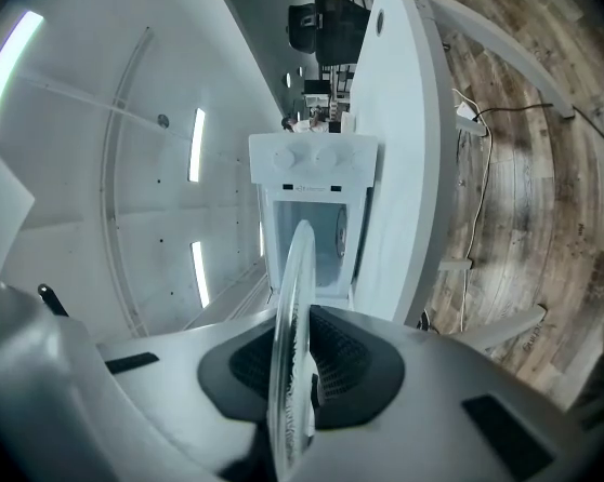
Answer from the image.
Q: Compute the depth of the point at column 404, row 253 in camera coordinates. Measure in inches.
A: 7.6 in
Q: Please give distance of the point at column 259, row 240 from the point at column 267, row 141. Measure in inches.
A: 213.2 in
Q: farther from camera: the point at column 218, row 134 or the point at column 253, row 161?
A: the point at column 218, row 134
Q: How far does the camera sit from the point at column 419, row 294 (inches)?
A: 7.4 in
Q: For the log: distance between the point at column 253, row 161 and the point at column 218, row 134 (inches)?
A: 159.4 in
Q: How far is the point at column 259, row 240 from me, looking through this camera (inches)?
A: 216.2 in
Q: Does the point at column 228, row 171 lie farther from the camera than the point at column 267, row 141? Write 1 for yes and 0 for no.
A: 1
